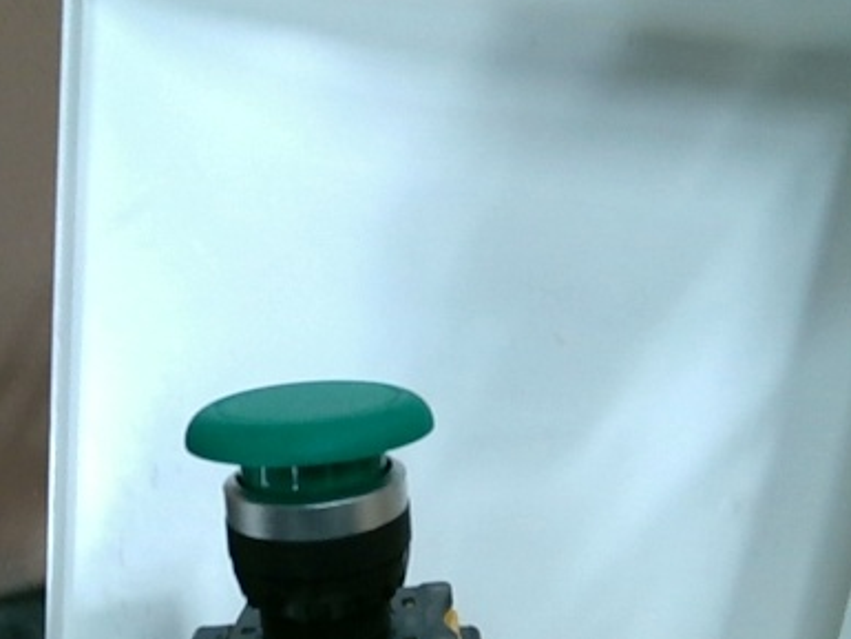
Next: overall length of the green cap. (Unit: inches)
1.4
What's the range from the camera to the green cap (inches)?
5.1
